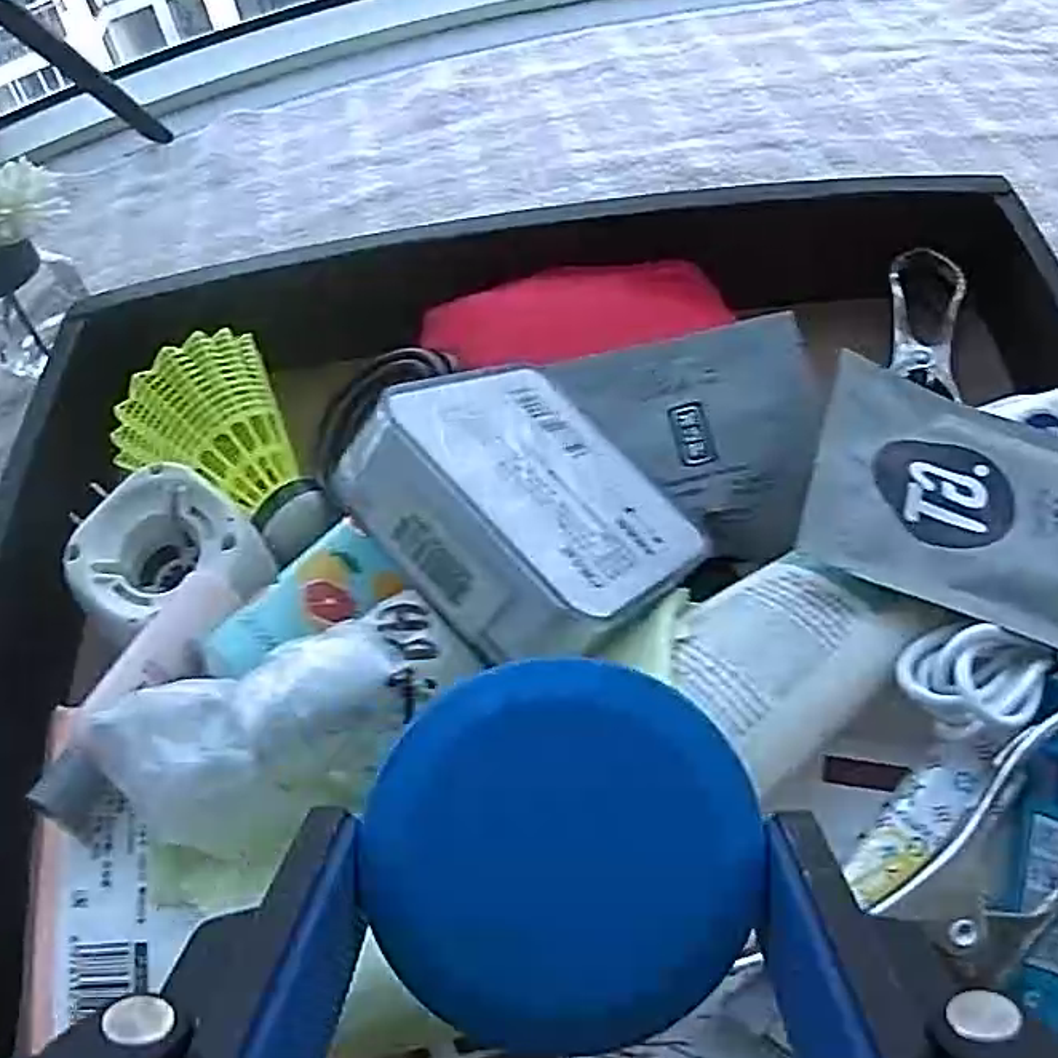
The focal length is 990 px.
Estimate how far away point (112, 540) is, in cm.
25.8
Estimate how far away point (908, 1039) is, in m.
0.074
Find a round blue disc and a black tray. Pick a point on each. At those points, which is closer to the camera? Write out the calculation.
Round blue disc: at (560, 833), depth ≈ 10.9 cm
Black tray: at (799, 242), depth ≈ 32.0 cm
Depths: 10.9 < 32.0
Closer: round blue disc
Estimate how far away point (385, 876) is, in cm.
10.9
